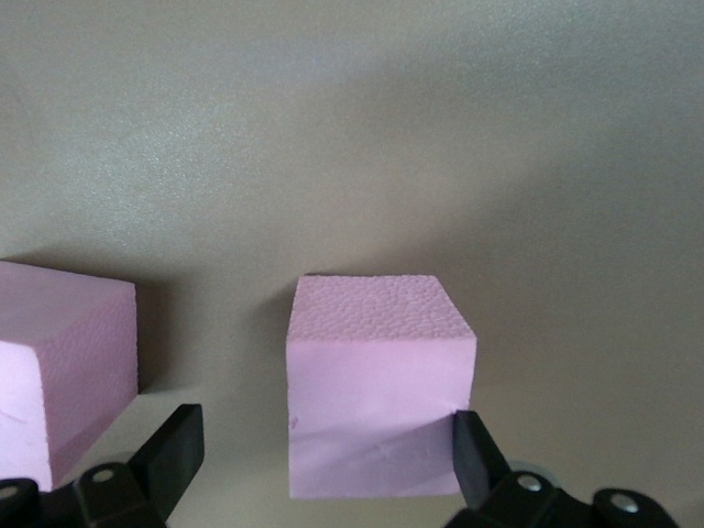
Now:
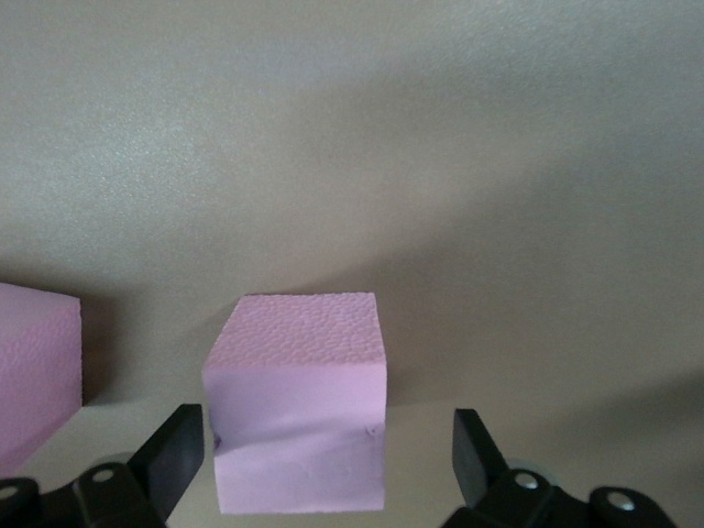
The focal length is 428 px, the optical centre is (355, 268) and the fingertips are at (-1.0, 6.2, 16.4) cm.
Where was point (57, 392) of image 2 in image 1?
[114, 379]
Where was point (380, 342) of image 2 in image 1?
[461, 320]
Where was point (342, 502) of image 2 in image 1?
[417, 485]
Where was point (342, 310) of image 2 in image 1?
[409, 291]
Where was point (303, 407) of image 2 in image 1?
[389, 384]
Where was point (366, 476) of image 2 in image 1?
[445, 458]
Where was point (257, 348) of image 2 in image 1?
[338, 323]
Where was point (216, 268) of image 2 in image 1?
[270, 248]
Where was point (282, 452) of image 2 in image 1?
[360, 432]
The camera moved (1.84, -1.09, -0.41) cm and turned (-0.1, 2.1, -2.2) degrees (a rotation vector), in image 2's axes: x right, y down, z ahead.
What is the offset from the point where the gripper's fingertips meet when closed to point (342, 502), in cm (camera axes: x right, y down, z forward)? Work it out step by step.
Same point in image 1: (417, 485)
Lens distortion: small
Without the rotation = (417, 485) rotated by (0.1, -2.1, 2.2) degrees = (393, 485)
Parallax in x = 393 - 342 = 51 px
Pixels from centre = 393 - 355 = 38 px
Depth = (focal length × move right - pixels from centre × move ahead) / parallax = (428 × 1.84 - 38 × (-0.41)) / 51 = (787.52 - (-15.58)) / 51 = 803.1 / 51 = 15.7 cm
Right of the camera = (x - centre x) × depth / focal length = (342 - 355) × 15.7 / 428 = -0.5 cm
Down from the camera = (y - centre y) × depth / focal length = (502 - 268) × 15.7 / 428 = 8.6 cm
From the fingertips = (right, down, depth) - fingertips = (-0.5, 8.6, 15.7) - (-1.0, 6.2, 16.4) = (0.5, 2.4, -0.7) cm
Between the fingers? no
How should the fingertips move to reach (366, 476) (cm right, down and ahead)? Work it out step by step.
Same point in image 1: (445, 458)
Lens distortion: small
Without the rotation = (445, 458) rotated by (0.1, -2.1, 2.2) degrees = (421, 459)
Parallax in x = 421 - 366 = 55 px
Pixels from centre = 421 - 355 = 66 px
Depth = (focal length × move right - pixels from centre × move ahead) / parallax = (428 × 1.84 - 66 × (-0.41)) / 55 = (787.52 - (-27.06)) / 55 = 814.58 / 55 = 14.8 cm
Right of the camera = (x - centre x) × depth / focal length = (366 - 355) × 14.8 / 428 = 0.4 cm
Down from the camera = (y - centre y) × depth / focal length = (476 - 268) × 14.8 / 428 = 7.2 cm
From the fingertips = (right, down, depth) - fingertips = (0.4, 7.2, 14.8) - (-1.0, 6.2, 16.4) = (1.4, 1.0, -1.6) cm
Between the fingers? yes
